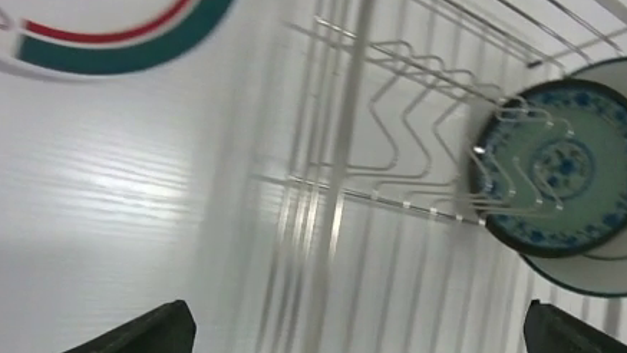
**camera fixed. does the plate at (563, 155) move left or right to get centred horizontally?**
left

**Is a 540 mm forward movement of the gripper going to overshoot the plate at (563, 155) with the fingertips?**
Yes.

